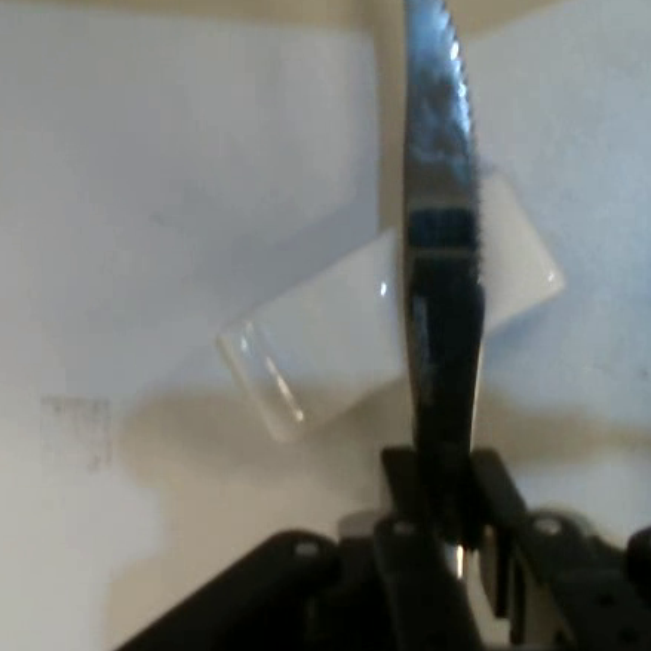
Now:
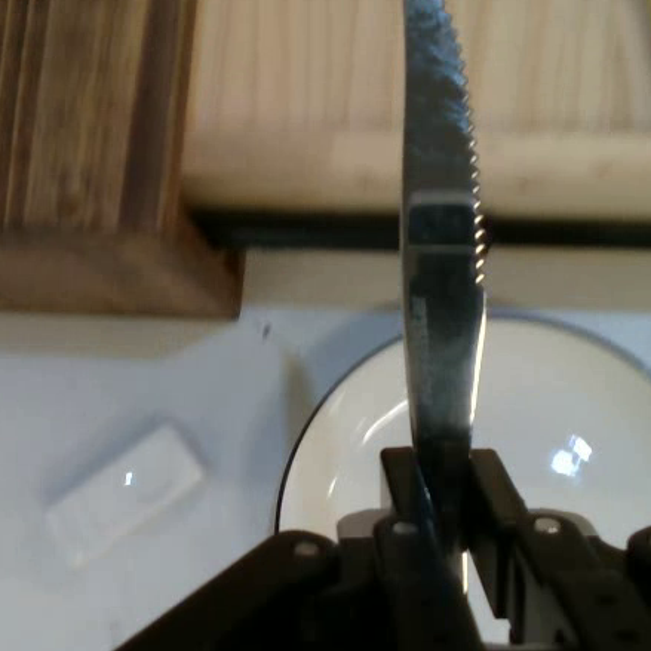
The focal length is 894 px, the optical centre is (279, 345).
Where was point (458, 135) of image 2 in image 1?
moved
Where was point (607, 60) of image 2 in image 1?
out of view
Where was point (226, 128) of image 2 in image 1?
out of view
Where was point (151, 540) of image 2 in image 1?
hidden
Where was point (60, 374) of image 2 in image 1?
[245, 64]
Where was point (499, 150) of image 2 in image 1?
out of view
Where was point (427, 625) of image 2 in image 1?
on the gripper
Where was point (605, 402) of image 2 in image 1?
out of view
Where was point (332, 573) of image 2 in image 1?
on the gripper
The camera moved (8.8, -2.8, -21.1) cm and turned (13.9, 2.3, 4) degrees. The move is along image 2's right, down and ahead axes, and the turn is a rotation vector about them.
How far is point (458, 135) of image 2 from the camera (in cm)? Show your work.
In image 1: it moved, so can't triangulate
Depth ≈ 15.6 cm
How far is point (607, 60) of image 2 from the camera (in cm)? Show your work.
In image 1: out of view, so can't triangulate
Depth ≈ 40.0 cm
